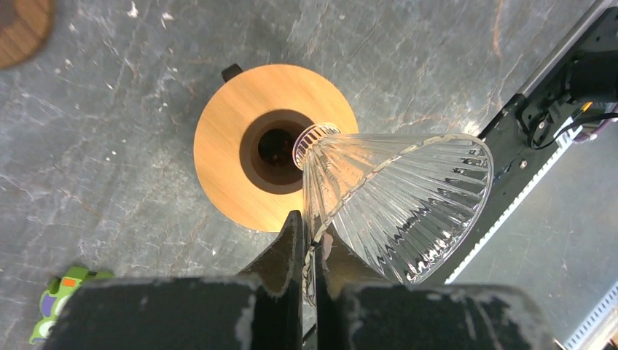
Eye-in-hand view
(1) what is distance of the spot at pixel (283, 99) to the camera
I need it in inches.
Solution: It's roughly 8.4 in from the lens.
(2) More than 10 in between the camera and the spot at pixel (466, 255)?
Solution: yes
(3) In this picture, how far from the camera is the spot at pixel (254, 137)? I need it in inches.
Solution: Approximately 8.4 in.
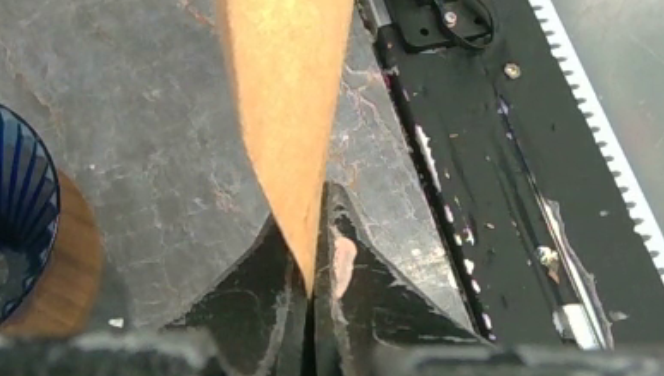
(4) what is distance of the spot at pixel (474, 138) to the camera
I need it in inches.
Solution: It's roughly 18.9 in from the lens.
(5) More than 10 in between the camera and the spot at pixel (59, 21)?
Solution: yes
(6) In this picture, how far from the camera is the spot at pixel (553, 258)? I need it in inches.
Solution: Approximately 17.9 in.
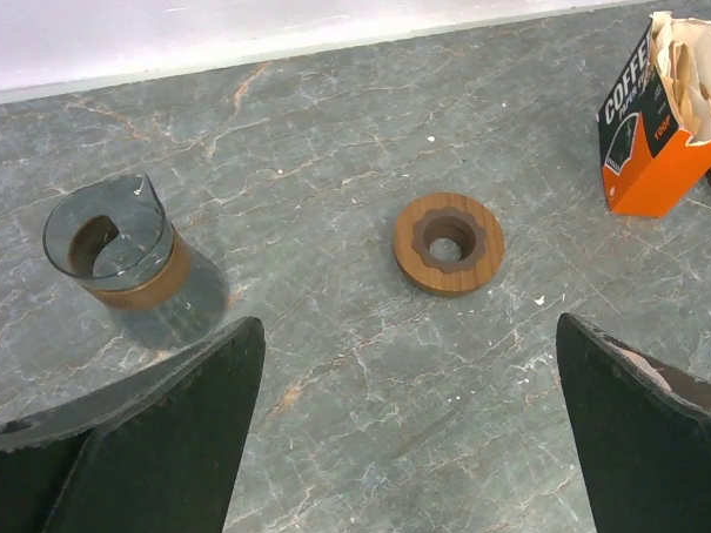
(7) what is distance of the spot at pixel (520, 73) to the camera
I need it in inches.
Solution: It's roughly 22.3 in from the lens.
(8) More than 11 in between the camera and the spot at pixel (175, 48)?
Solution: yes
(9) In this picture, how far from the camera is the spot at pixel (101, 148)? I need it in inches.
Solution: Approximately 20.6 in.
